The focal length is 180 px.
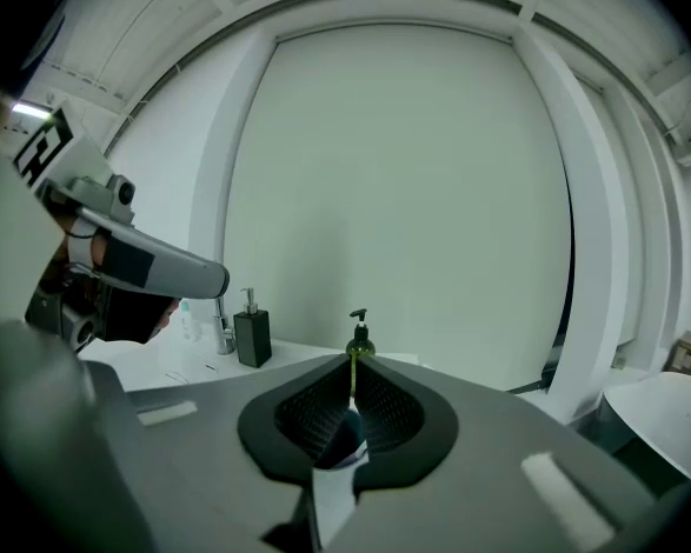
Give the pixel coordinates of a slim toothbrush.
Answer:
(349, 437)

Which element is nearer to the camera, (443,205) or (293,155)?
(443,205)

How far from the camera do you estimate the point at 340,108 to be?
0.555 m

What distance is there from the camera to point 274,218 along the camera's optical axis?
0.636 m

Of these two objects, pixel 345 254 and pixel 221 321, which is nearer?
pixel 221 321

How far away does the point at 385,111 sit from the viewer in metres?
0.522

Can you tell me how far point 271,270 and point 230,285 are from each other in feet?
0.742

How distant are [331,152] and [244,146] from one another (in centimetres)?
44.3

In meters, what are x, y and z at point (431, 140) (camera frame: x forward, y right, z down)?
(0.502, 0.303, -0.492)

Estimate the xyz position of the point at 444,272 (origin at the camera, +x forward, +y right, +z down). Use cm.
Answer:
(53.8, 32.7, -1.3)

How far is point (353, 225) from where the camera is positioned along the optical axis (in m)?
0.582

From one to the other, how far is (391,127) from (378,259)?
1.639 feet

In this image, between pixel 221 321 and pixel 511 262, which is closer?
pixel 221 321

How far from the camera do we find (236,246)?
67.9 cm

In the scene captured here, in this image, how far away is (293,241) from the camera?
627mm

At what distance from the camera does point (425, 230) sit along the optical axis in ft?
1.767

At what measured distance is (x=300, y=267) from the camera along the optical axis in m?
0.629

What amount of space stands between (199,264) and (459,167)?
733 mm
